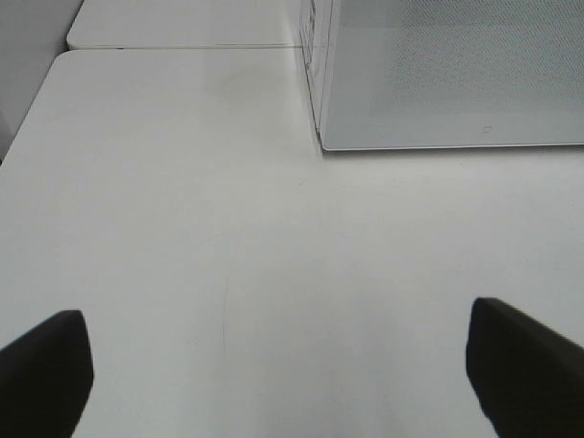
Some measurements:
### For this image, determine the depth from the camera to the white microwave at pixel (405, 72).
19 inches

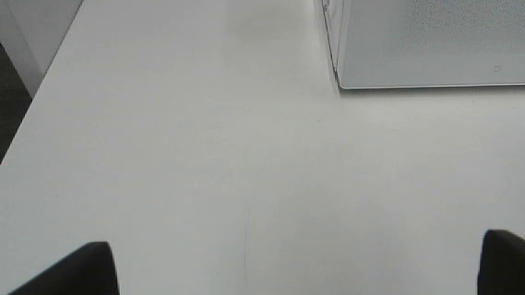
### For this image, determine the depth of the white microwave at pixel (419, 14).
19 inches

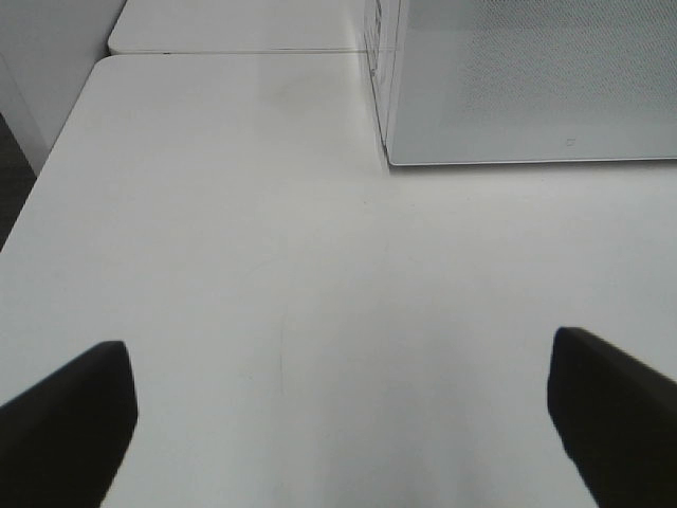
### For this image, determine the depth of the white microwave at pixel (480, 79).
18 inches

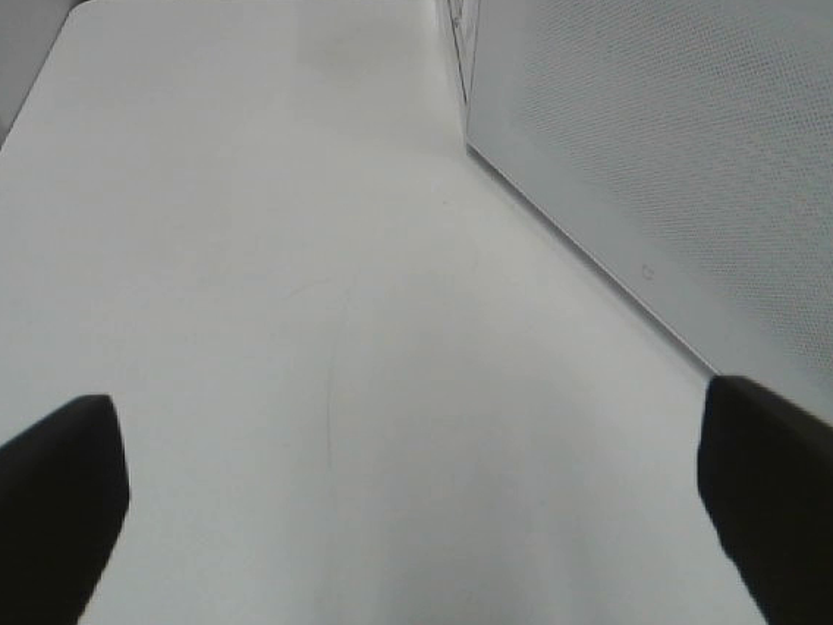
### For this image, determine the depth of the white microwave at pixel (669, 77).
14 inches

